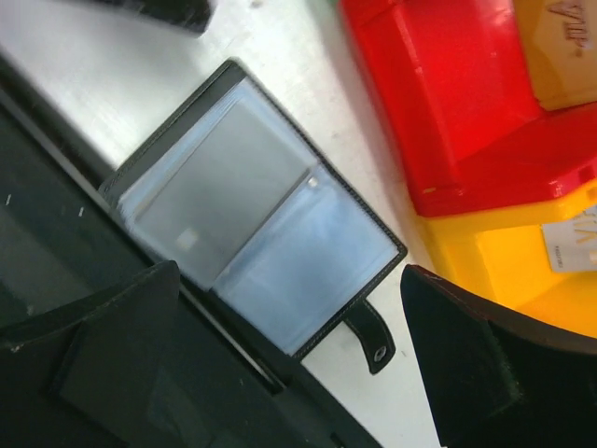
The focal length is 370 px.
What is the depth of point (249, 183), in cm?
20.1
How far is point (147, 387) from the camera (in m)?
0.118
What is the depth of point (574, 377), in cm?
5.8
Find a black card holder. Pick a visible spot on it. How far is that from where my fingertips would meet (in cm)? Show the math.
Where the fingertips would meet: pixel (289, 269), depth ≈ 14.9 cm
Black card holder: pixel (229, 193), depth ≈ 20.0 cm
Ahead = object depth - fingertip depth = 20.0 - 14.9 = 5.1 cm
Right of the fingertips ≈ -3.4 cm
Down from the fingertips ≈ -3.5 cm
Straight-line distance = √(ahead² + right² + down²) = √(5.1² + (-3.4)² + (-3.5)²) = 7.1 cm
